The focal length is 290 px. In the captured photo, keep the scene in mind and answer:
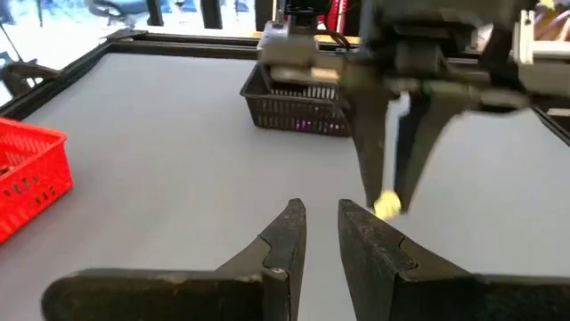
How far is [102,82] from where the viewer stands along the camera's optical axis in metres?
0.449

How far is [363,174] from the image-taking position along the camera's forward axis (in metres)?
0.188

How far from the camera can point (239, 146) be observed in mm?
344

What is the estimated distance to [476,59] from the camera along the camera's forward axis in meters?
0.547

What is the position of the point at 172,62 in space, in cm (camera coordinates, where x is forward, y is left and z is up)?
(51.2, 20.6, 17.9)

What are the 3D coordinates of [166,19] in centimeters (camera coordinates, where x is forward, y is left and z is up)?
(235.8, 99.5, 118.9)

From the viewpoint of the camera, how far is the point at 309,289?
0.712 ft

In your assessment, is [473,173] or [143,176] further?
[473,173]

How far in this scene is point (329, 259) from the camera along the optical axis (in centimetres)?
23.6

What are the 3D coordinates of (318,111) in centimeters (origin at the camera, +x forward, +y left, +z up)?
(33.7, -3.6, 6.1)

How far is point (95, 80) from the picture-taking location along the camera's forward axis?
0.453 meters

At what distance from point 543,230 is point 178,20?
2696 mm

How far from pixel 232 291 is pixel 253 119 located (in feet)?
1.107

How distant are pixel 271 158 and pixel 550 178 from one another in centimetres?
31.8

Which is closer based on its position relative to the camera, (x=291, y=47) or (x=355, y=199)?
(x=291, y=47)

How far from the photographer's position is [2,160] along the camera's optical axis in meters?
0.295

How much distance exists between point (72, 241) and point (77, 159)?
0.116m

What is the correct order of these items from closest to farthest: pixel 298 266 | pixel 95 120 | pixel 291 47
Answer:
pixel 298 266 → pixel 291 47 → pixel 95 120

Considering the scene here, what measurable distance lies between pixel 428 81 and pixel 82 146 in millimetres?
363

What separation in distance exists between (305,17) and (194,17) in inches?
86.79

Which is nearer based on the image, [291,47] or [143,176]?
[291,47]

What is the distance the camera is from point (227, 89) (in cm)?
44.7

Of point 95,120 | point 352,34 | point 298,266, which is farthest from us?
point 352,34
